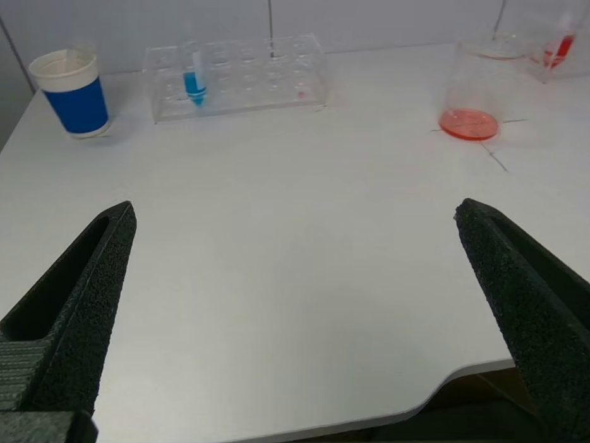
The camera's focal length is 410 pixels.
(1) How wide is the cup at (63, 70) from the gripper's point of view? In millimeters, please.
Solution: 62 millimeters
